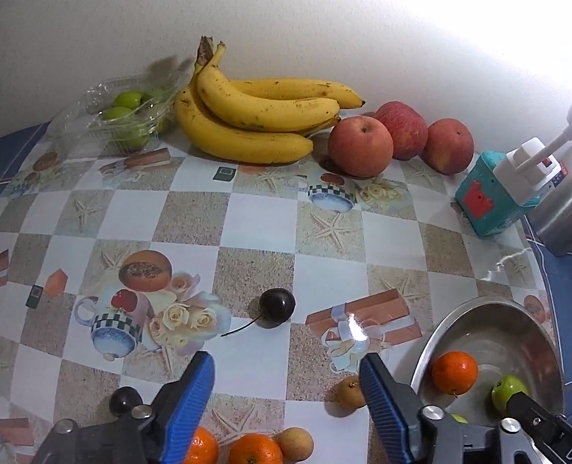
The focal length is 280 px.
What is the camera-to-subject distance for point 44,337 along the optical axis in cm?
17.9

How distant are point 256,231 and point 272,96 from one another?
0.554 feet

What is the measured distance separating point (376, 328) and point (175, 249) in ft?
0.621

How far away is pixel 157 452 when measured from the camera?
5.0cm

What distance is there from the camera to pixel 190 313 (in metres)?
0.212

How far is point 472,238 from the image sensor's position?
0.294 metres

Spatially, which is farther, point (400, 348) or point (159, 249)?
point (159, 249)

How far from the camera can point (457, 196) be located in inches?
12.70

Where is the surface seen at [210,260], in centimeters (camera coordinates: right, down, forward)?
(-6.5, 2.4, 23.9)

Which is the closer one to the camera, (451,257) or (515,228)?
(451,257)

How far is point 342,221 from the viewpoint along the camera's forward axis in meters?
0.277

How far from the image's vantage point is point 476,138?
396 millimetres

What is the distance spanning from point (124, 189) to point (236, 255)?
0.156m

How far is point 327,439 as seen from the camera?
0.544 ft

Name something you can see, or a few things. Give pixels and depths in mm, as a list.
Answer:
- dark cherry (276,306): 205 mm
- brown round fruit (294,442): 147 mm

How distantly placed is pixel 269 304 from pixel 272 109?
0.646 feet

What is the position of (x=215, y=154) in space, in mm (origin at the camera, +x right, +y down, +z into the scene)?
(-78, -89, 303)
